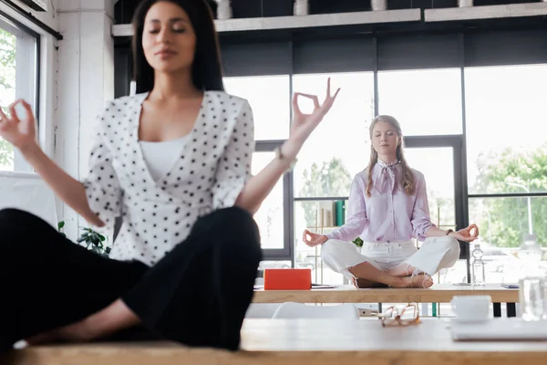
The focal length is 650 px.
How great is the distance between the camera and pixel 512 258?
6805 mm

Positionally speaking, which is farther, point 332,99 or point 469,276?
point 469,276

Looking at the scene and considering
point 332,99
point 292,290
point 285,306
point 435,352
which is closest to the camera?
point 435,352

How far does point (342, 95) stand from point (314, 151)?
0.68 meters

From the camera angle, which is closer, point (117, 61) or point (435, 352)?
point (435, 352)

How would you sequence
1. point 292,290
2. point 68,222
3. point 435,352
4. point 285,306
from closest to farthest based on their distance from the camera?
point 435,352, point 285,306, point 292,290, point 68,222

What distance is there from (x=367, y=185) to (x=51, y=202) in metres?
2.92

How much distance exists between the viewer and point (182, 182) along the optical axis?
5.01ft

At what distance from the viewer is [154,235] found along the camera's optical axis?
1.52 m

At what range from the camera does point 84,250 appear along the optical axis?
4.76ft

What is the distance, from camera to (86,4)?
6852 mm

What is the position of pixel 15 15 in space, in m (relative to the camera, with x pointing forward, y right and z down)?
(5.93, -2.34, -1.51)

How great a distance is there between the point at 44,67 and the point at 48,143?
78cm

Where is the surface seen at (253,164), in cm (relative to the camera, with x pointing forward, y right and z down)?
(704, -21, -19)

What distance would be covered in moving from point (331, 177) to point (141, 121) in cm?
538

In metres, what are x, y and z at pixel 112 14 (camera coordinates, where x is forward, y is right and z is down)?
(7.16, -1.76, -1.84)

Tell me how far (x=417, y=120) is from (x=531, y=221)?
5.12 ft

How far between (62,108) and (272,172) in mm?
5784

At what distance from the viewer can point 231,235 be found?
1307mm

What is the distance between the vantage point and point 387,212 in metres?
3.91

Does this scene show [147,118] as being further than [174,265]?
Yes

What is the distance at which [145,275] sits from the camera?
4.41 feet

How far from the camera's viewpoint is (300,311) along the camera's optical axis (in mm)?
2639
